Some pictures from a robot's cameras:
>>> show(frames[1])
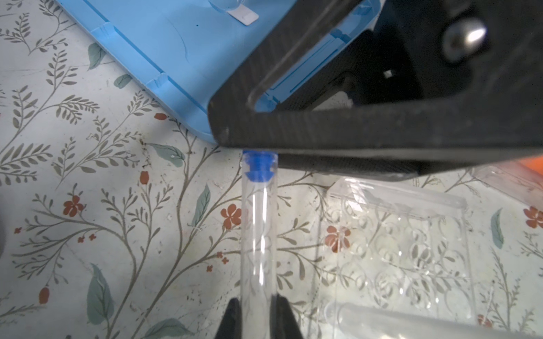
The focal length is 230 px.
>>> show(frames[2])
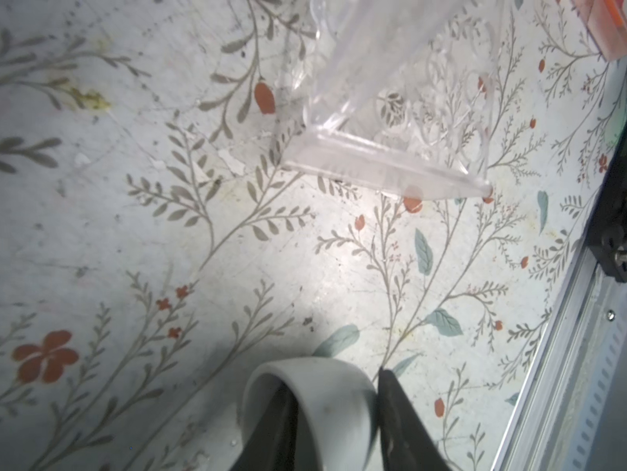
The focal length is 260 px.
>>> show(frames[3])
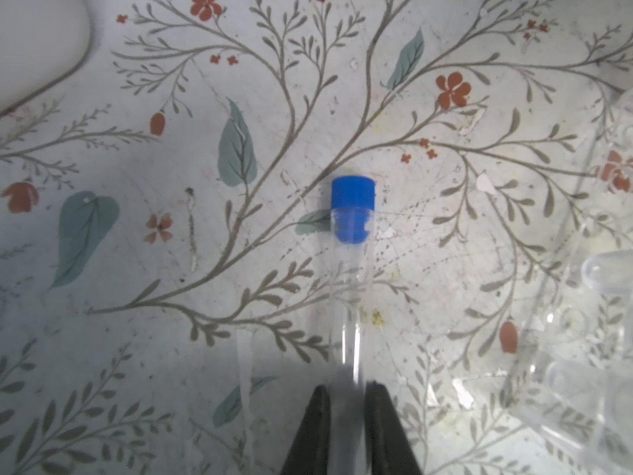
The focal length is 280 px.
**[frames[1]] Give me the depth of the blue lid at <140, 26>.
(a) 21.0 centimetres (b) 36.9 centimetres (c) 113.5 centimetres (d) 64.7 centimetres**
a

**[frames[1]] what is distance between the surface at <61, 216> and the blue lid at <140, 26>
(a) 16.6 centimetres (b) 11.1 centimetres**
a

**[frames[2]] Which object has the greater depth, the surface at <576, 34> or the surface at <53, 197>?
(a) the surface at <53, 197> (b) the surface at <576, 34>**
b

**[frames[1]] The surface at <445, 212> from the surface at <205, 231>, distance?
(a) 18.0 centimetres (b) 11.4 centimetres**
a

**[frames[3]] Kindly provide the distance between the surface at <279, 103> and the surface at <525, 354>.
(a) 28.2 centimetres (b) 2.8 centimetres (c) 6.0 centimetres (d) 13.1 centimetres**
d

